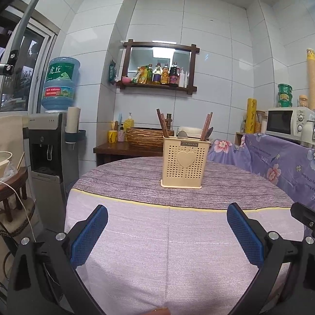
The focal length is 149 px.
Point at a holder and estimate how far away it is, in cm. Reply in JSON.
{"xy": [183, 162], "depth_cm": 44.8}
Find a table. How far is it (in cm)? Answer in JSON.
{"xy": [142, 242], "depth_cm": 23.2}
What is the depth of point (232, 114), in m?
1.43
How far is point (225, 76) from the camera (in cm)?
131.6
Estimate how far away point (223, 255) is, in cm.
20.7
